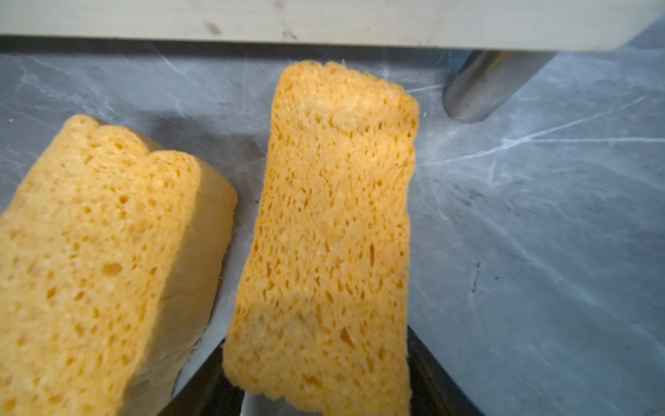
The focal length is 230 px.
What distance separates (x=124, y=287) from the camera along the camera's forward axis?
7.2 cm

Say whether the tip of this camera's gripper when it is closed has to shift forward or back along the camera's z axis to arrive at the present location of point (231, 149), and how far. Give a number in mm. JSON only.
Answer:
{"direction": "forward", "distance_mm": 23}

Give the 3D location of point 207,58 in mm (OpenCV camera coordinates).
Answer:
(-65, -74, 129)

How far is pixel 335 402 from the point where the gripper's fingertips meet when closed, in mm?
29

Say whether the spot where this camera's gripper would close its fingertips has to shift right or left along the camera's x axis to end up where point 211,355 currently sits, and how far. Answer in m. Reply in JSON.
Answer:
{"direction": "left", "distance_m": 0.035}

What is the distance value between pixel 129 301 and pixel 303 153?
0.231ft

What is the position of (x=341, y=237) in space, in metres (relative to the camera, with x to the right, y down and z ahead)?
(0.005, 0.011, 0.078)

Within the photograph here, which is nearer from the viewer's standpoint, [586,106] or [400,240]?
[400,240]

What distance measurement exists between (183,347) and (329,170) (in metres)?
0.083

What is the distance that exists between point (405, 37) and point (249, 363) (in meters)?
0.098

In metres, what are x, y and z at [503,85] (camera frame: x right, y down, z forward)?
(0.072, -0.043, 0.094)

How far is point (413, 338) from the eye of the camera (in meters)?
0.081

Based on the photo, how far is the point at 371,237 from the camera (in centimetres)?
7.7

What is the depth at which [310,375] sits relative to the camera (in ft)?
0.220

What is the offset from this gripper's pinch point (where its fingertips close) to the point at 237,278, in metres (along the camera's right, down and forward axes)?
(-0.038, -0.018, 0.010)

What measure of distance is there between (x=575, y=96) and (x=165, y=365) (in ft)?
0.704

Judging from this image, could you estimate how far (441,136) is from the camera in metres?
0.116

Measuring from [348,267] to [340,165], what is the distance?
3.3 centimetres

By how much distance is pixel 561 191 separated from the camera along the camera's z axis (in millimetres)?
110

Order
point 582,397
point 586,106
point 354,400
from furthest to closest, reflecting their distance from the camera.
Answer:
point 586,106
point 582,397
point 354,400

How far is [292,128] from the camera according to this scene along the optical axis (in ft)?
0.281

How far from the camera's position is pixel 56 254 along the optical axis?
0.076 metres

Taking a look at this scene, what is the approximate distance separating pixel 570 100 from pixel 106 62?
0.249 m

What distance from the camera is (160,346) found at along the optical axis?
0.074 m

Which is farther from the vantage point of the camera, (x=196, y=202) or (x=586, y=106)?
(x=586, y=106)

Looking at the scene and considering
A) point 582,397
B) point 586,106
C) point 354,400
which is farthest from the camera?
point 586,106

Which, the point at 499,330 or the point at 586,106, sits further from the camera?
the point at 586,106
